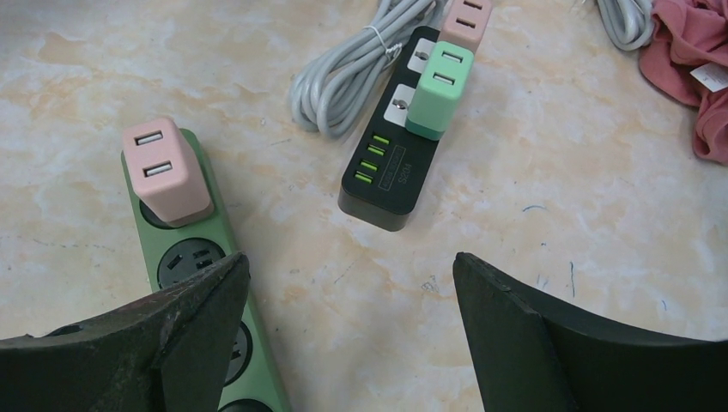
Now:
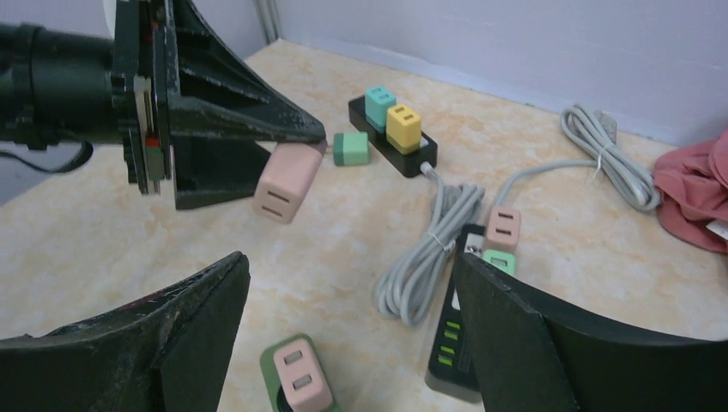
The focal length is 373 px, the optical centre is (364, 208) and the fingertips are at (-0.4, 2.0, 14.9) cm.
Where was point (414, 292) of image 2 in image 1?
[337, 97]
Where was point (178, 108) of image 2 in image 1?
out of view
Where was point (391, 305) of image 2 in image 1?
[307, 110]
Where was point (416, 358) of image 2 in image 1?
[332, 177]
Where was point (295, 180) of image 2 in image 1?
out of view
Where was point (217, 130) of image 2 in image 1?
out of view
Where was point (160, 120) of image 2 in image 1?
out of view
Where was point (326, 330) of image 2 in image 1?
[223, 135]
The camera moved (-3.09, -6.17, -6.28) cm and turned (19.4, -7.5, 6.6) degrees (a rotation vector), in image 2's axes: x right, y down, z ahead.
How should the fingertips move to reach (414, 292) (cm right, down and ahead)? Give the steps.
Same point in image 1: (337, 97)
Lens distortion: small
Without the rotation = (337, 97) rotated by (-19.4, 7.5, -6.6) degrees = (381, 227)
Disparity in y = 227 - 292 = -65 px
Pixels from centre = 227 - 208 = 19 px
Depth = (focal length * move down - pixels from centre * move ahead) / disparity = (373 * (-6.17) - 19 * (-6.28)) / (-65) = (-2301.41 - (-119.32)) / (-65) = -2182.09 / (-65) = 33.6 cm
Right of the camera = (x - centre x) * depth / focal length = (414 - 364) * 33.6 / 373 = 4.5 cm
Down from the camera = (y - centre y) * depth / focal length = (292 - 208) * 33.6 / 373 = 7.6 cm
From the fingertips = (right, down, depth) - fingertips = (4.5, 7.6, 33.6) - (-0.4, 2.0, 14.9) = (4.9, 5.6, 18.7) cm
Between the fingers? no
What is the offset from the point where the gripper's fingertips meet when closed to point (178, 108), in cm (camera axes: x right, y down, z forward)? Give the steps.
Same point in image 1: out of view, so can't triangulate
Estimated depth: about 16.4 cm
Right of the camera = (x - centre x) * depth / focal length = (178 - 364) * 16.4 / 373 = -8.2 cm
Down from the camera = (y - centre y) * depth / focal length = (108 - 208) * 16.4 / 373 = -4.4 cm
From the fingertips = (right, down, depth) - fingertips = (-8.2, -4.4, 16.4) - (-0.4, 2.0, 14.9) = (-7.8, -6.4, 1.5) cm
Between the fingers? no
